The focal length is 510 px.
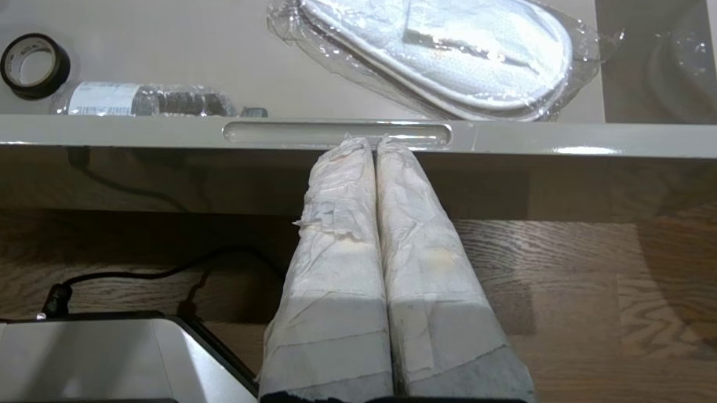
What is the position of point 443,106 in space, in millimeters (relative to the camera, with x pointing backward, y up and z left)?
(-462, 86, -77)

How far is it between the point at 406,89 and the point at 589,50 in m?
0.166

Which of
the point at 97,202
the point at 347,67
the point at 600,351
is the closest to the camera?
the point at 97,202

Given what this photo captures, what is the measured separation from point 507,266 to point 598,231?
0.163 m

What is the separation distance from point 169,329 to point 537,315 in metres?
0.558

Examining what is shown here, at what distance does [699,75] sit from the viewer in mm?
350

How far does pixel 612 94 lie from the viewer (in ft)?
1.514

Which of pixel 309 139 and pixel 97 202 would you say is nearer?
pixel 309 139

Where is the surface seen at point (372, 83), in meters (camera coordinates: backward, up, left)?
(-0.484, 0.113, -0.013)

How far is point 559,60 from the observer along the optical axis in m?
0.435

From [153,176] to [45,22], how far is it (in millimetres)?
331

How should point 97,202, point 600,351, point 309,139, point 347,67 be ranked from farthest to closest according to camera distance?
point 600,351
point 347,67
point 97,202
point 309,139

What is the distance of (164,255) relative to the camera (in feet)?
2.766

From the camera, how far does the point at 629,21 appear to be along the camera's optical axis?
43.5cm

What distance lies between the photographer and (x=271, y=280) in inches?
32.94

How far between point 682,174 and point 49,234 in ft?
2.994

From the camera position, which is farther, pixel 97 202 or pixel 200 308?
pixel 200 308

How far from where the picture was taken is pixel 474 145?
0.260 m

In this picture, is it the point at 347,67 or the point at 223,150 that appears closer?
the point at 223,150

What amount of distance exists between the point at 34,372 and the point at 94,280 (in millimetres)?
285

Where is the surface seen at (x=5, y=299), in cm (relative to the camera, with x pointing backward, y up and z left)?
(-82.8, -16.6, 59.8)

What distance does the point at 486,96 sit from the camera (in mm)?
443

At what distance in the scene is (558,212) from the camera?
14.65 inches
